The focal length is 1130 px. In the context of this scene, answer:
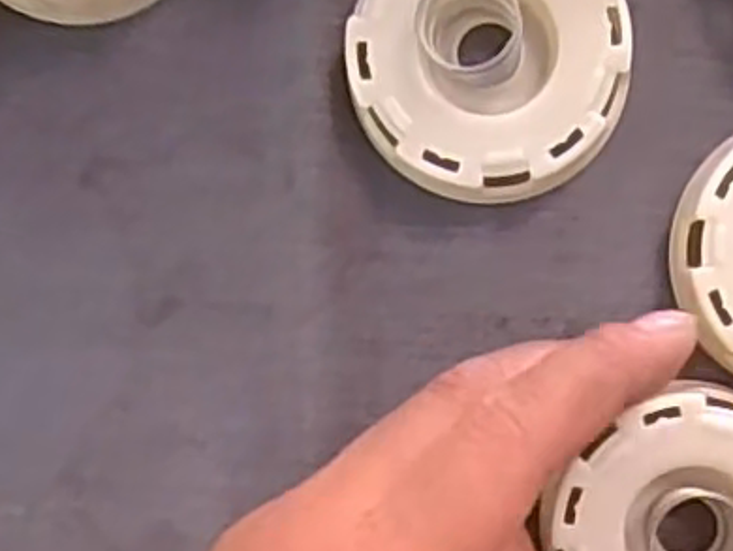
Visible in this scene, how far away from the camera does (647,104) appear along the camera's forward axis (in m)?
0.270

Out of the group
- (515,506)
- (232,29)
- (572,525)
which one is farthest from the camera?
(232,29)

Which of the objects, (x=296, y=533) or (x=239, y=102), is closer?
(x=296, y=533)

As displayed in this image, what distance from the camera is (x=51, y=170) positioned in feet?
0.941

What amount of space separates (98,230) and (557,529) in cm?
13.3

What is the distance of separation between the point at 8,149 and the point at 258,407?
3.48 inches

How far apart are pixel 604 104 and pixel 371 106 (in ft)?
0.175

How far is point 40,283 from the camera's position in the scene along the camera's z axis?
0.285 meters

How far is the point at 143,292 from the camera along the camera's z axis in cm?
28.3

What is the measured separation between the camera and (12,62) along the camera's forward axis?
0.948 feet

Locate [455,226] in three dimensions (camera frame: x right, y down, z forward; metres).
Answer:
(0.022, -0.012, 0.275)

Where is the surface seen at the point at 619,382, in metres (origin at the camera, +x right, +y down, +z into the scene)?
(0.050, 0.021, 0.219)

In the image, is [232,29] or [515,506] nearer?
[515,506]

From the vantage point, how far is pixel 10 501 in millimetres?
284

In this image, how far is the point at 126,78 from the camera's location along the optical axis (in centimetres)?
28.7

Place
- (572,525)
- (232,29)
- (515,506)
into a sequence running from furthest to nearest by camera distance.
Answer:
(232,29) > (572,525) > (515,506)

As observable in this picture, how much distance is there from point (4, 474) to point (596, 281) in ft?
0.501

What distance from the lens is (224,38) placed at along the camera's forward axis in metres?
0.282

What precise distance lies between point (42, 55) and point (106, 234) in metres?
0.047

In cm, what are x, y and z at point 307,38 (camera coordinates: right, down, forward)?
(-1.4, -5.7, 27.5)

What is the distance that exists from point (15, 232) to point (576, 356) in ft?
0.478

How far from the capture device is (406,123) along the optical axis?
0.258m

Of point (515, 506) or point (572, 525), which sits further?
point (572, 525)
